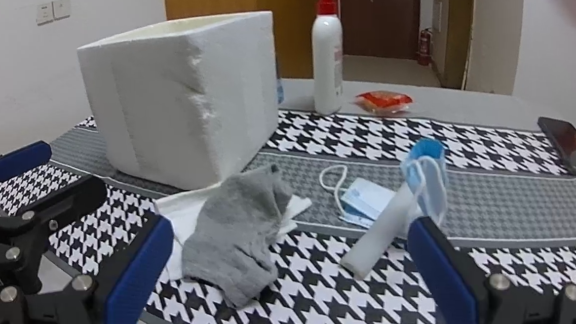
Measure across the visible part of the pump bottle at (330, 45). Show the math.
Actual span ≈ 4.5 cm
Opposite edges: (311, 47), (342, 45)
Apparent span = √((342 - 311)² + (47 - 45)²) = 31 px
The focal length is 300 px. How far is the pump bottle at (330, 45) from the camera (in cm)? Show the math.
Distance from the camera = focal length × actual span / apparent span = 300 × 4.5 / 31 = 43.5 cm
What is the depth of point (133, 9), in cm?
133.3
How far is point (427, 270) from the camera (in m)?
0.090
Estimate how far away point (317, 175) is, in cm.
31.9
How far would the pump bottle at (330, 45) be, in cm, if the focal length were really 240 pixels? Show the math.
Distance from the camera = focal length × actual span / apparent span = 240 × 4.5 / 31 = 34.8 cm
